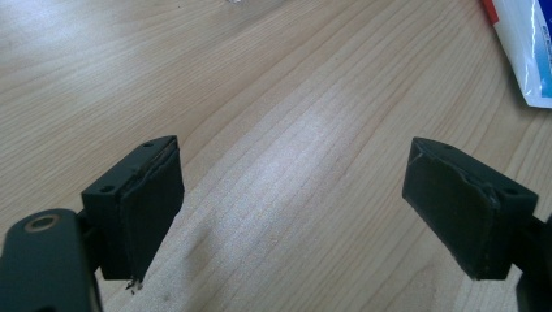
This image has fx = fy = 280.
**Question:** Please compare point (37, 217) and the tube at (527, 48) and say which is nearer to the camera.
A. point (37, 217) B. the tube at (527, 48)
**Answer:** A. point (37, 217)

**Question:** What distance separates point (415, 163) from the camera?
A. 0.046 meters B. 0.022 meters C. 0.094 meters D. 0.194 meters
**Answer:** C. 0.094 meters

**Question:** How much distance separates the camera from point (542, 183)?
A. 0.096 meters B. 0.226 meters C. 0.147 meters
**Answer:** C. 0.147 meters

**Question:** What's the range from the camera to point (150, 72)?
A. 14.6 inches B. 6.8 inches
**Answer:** B. 6.8 inches

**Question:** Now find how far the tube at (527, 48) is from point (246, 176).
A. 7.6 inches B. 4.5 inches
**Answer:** A. 7.6 inches

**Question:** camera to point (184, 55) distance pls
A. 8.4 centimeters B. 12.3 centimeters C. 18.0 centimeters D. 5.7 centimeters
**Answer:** C. 18.0 centimeters

